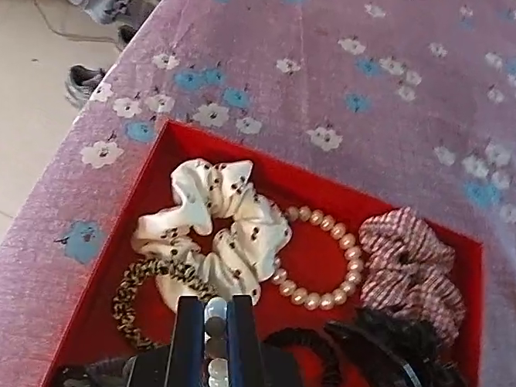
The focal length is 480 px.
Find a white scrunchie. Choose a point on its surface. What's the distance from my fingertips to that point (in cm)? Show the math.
Where the fingertips would meet: at (215, 311), depth ≈ 13.1 cm
White scrunchie: at (208, 191), depth ≈ 27.1 cm
Ahead = object depth − fingertip depth = 27.1 − 13.1 = 14.0 cm
Right of the fingertips ≈ -0.4 cm
Down from the fingertips ≈ -3.2 cm
Straight-line distance = √(ahead² + right² + down²) = √(14.0² + (-0.4)² + (-3.2)²) = 14.4 cm
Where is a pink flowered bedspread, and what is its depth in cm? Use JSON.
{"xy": [307, 39], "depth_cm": 42.6}
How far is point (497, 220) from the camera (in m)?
0.356
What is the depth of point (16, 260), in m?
0.258
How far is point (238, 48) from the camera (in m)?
0.395
